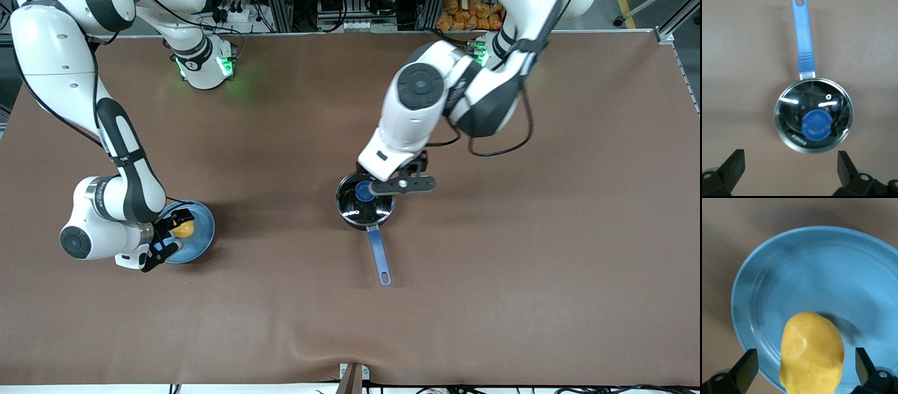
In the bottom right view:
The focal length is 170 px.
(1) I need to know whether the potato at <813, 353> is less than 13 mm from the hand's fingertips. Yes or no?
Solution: No
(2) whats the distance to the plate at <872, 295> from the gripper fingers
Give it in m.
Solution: ~0.083 m
